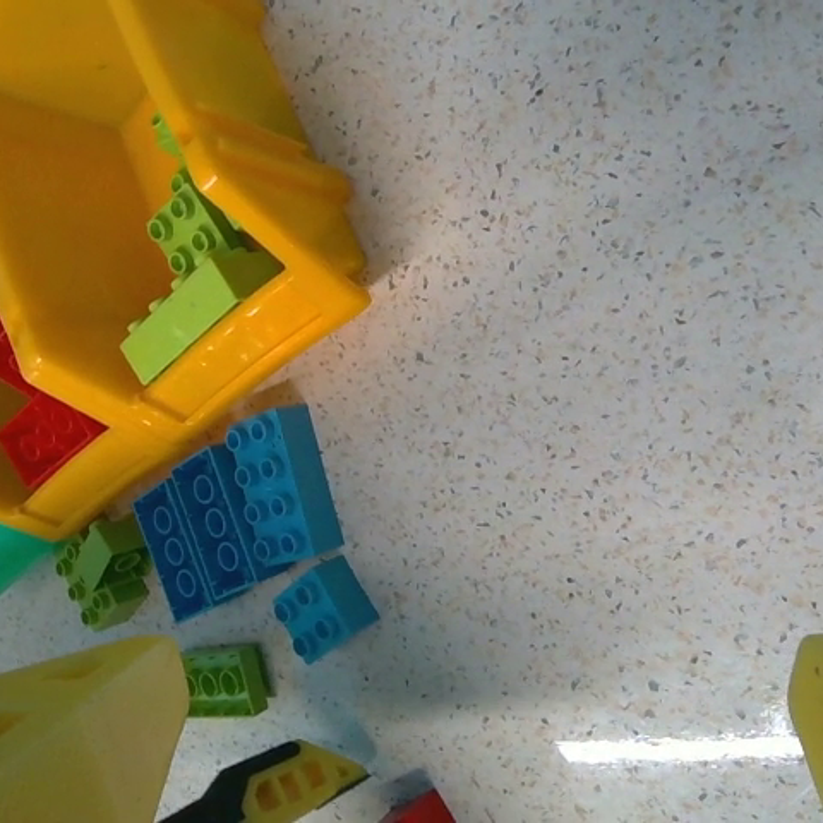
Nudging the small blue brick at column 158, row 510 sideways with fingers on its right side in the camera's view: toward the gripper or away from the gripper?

Away from the gripper.

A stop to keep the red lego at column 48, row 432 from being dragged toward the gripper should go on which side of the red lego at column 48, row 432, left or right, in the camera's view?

Right.

